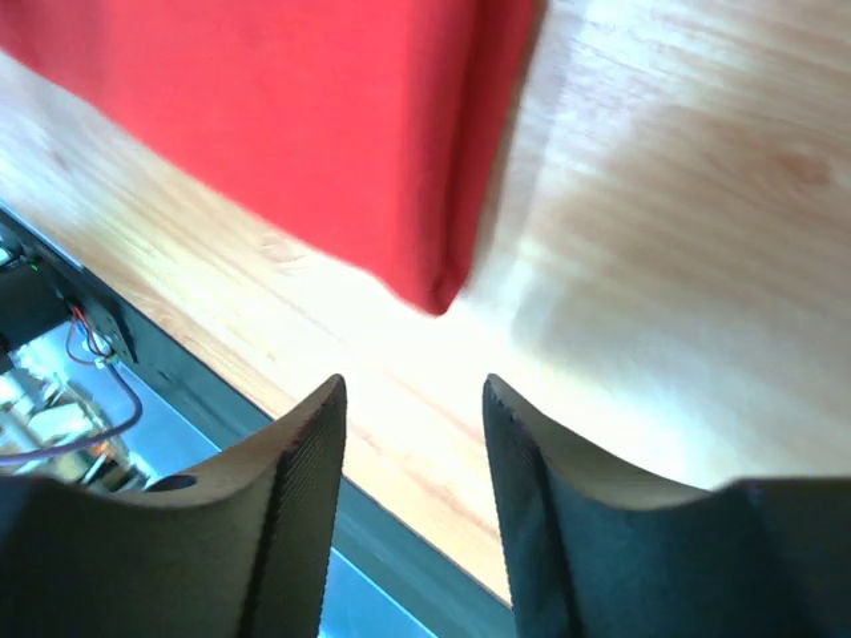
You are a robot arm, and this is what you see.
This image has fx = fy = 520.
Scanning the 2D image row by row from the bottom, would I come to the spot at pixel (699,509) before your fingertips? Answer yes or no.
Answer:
yes
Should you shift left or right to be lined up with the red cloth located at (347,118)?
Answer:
left
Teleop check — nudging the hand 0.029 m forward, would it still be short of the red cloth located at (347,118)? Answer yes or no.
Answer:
yes
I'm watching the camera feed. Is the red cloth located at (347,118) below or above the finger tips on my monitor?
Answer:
above
